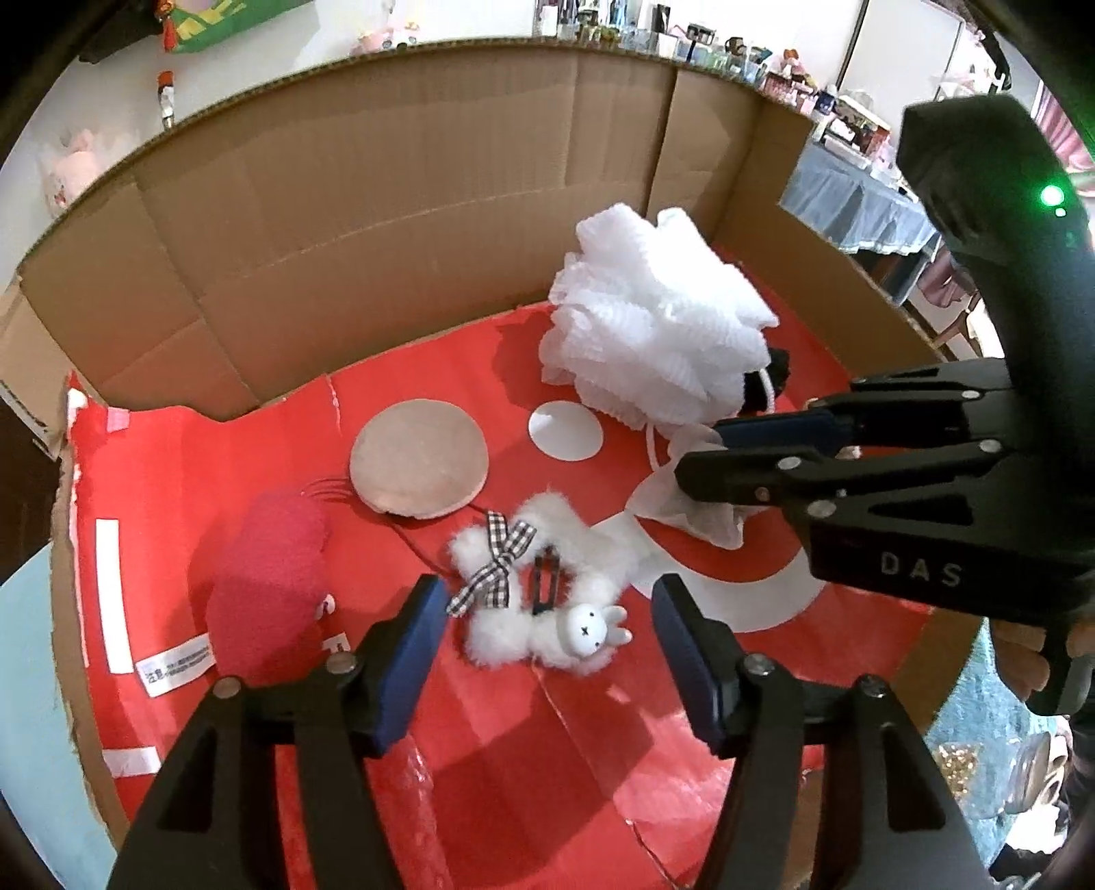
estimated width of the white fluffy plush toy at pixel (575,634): 0.054 meters
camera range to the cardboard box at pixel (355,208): 0.120 meters
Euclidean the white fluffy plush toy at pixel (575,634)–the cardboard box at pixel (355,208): 0.165 meters
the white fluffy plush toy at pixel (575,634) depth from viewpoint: 0.115 meters
